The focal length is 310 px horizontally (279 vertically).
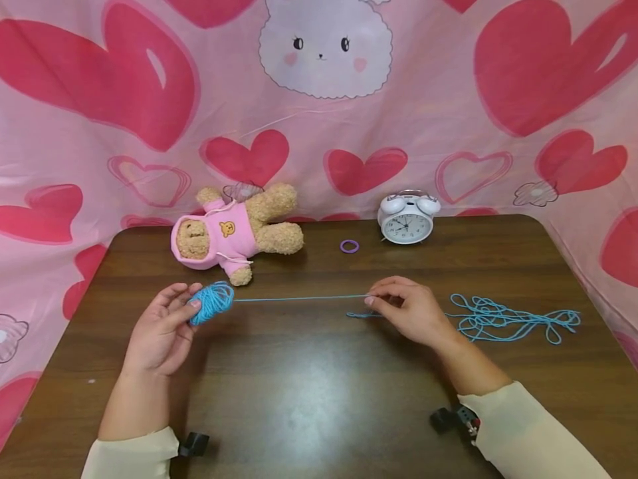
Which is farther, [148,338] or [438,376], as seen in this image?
[438,376]

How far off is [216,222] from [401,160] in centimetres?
38.3

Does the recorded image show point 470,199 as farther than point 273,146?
Yes

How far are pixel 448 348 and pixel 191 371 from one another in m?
0.414

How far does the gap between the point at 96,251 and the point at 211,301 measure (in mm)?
398

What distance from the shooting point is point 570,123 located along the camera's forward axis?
0.527 m

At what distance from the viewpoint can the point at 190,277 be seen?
2.130ft

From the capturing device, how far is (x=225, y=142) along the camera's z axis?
0.527 metres

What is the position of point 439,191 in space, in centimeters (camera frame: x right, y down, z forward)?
(25.2, -11.2, 64.3)

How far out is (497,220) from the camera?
0.730 m

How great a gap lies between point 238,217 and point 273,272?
0.479ft

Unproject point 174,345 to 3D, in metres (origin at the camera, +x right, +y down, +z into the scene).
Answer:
(-0.204, 0.167, 0.436)

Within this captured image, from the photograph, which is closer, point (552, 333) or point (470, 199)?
point (552, 333)

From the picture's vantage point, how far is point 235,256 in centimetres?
62.1

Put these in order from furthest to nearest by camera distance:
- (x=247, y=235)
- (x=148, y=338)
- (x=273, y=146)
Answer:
(x=247, y=235), (x=273, y=146), (x=148, y=338)

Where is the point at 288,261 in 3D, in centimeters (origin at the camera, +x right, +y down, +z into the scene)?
(-6.5, 5.4, 66.9)

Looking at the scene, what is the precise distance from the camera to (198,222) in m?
0.607

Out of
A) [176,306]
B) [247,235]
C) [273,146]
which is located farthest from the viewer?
[247,235]

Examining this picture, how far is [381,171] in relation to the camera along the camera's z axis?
579mm

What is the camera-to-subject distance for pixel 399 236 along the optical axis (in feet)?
2.163

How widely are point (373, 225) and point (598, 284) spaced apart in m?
0.437

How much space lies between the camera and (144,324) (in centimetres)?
43.2

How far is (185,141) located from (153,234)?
33.6 cm
